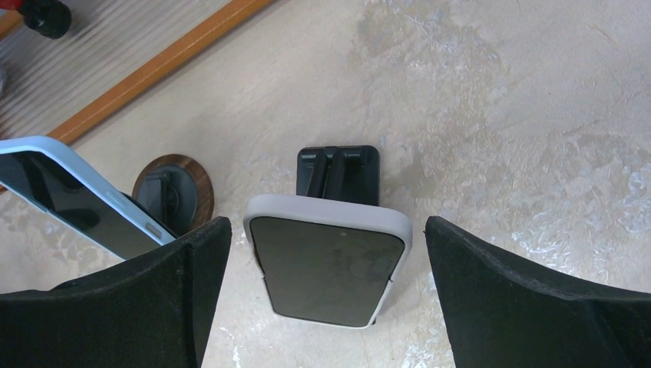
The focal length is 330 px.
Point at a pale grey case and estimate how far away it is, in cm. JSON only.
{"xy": [328, 261], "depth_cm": 16.5}
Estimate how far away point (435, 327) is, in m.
0.255
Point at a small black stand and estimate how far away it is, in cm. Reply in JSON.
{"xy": [338, 173], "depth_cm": 24.8}
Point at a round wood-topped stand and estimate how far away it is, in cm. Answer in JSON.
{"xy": [173, 189], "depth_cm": 31.2}
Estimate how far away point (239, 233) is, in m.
0.306
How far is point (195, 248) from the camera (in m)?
0.110
